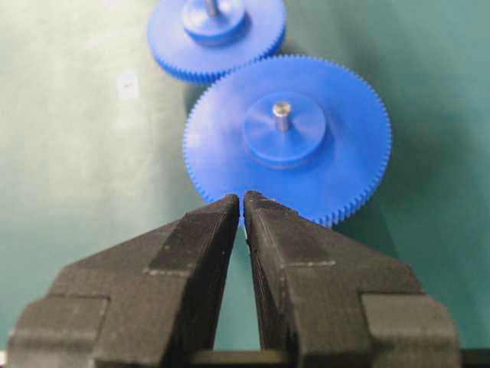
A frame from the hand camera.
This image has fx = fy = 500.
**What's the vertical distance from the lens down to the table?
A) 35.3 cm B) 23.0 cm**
A)

